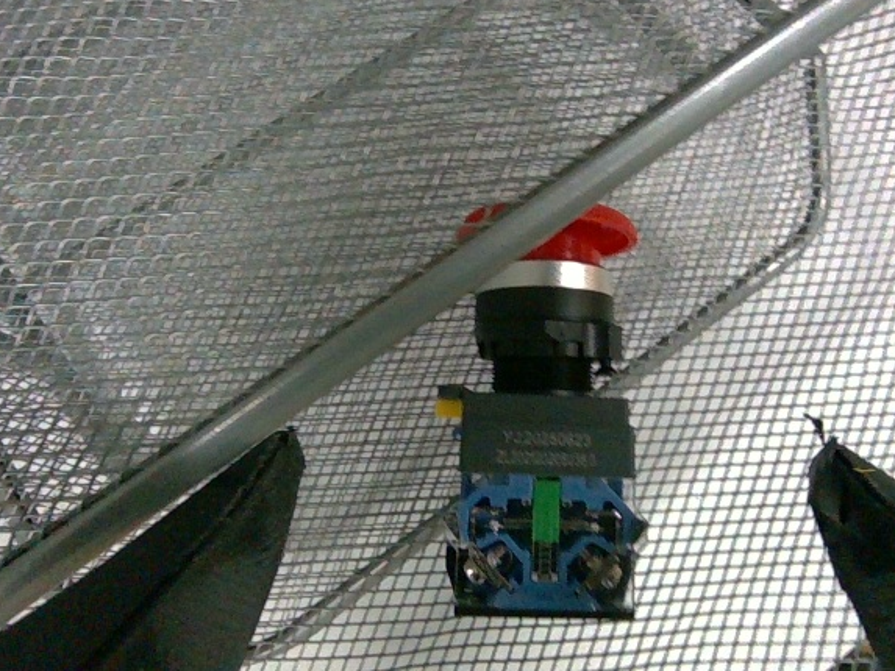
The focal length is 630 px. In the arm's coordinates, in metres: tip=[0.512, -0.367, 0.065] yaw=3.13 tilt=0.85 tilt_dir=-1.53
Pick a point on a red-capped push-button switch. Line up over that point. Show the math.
Red-capped push-button switch: pixel (544, 445)
Spot straight below the gripper: (544, 445)
Gap right in the image: about 0.000 m
Gap up in the image: about 0.000 m
Image right, in the arm's axes = (cos(yaw), sin(yaw)) = (cos(3.13), sin(3.13)) = (-1.000, 0.012)
Image up, in the arm's axes = (-sin(yaw), cos(yaw)) = (-0.012, -1.000)
Move = gap right * image right + gap up * image up = 0.000 * (-1.000, 0.012) + 0.000 * (-0.012, -1.000) = (0.000, 0.000) m
New position = tip + move = (0.512, -0.367) + (0.000, 0.000) = (0.512, -0.367) m
Length of the move = sqrt(0.000^2 + 0.000^2) = 0.000 m
Lined up before the move (within 0.02 m)? 0.000 < 0.02, so yes
